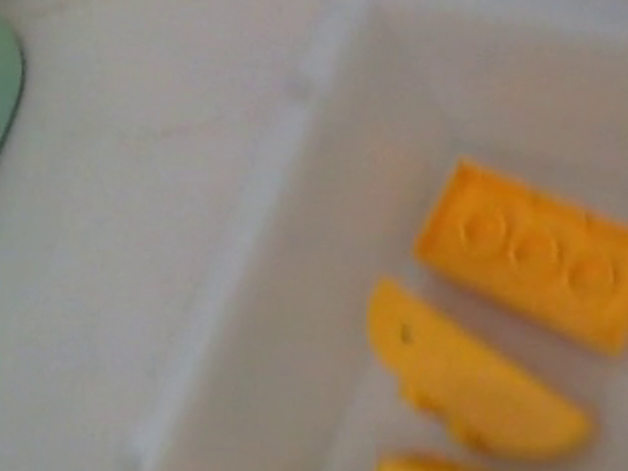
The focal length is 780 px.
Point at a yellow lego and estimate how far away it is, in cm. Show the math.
Location: (553, 262)
Opposite edges: (514, 310), (565, 203)
Apparent size = sqrt((565 - 514)^2 + (310 - 203)^2) = 119 px
True size: about 3.2 cm
Distance from the camera = focal length * true size / apparent size = 780 * 3.2 / 119 = 21.0 cm
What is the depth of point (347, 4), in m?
0.171
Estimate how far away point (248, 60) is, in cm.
27.2
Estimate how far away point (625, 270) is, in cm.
20.1
